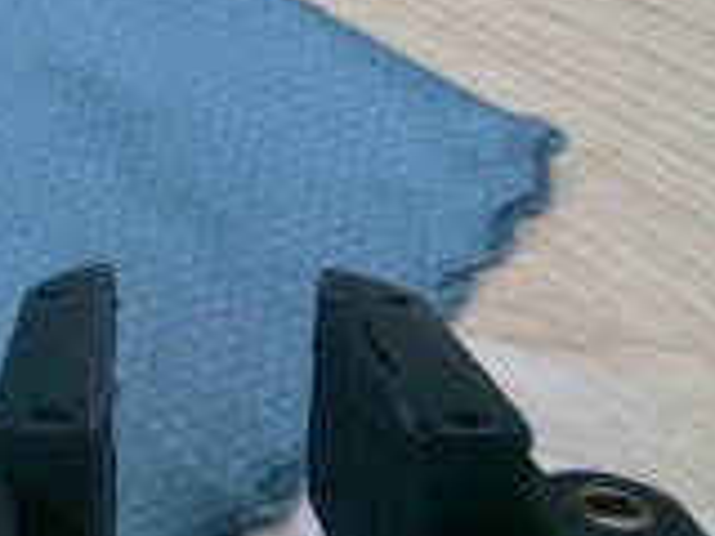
The cloth @ x=42, y=167 is how far from the camera?
a) 10.4 centimetres b) 15.5 centimetres
b)
Report the depth value at the spot at pixel x=703, y=104.
a) 57.7 centimetres b) 18.3 centimetres c) 32.5 centimetres
b)
Estimate the true distance between the spot at pixel x=288, y=265 and the cloth @ x=42, y=167.
a) 4.4 centimetres b) 6.5 centimetres
a)
